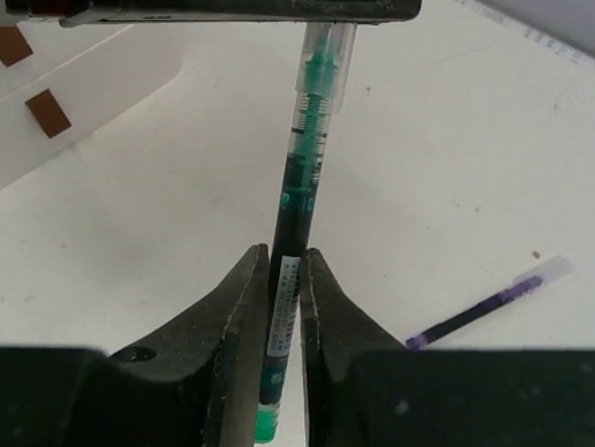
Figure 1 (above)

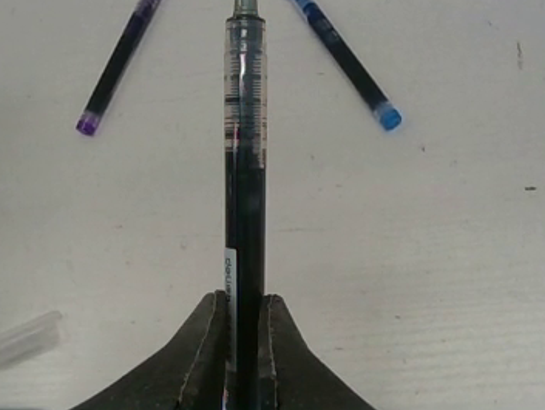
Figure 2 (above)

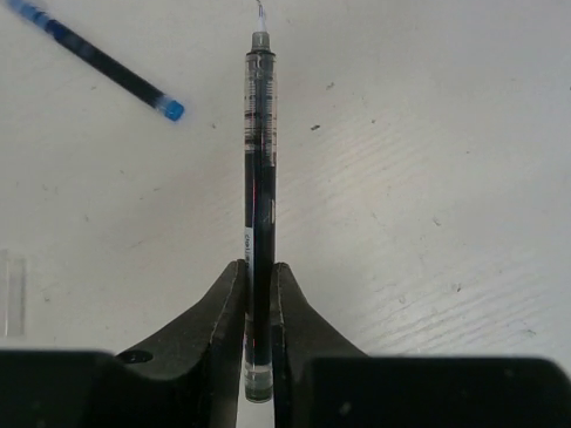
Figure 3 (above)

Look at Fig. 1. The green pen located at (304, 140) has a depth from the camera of 13 centimeters.
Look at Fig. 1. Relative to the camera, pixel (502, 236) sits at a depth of 41 centimeters.
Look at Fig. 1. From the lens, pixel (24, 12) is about 9 centimeters away.
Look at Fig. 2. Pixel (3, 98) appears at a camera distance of 38 centimeters.
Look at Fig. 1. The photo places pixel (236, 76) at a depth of 49 centimeters.
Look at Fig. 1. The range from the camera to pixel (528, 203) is 42 centimeters.
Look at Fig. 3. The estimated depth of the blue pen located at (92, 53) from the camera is 24 centimeters.
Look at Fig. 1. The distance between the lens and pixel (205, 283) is 39 centimeters.
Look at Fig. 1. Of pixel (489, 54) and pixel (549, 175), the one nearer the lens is pixel (549, 175).
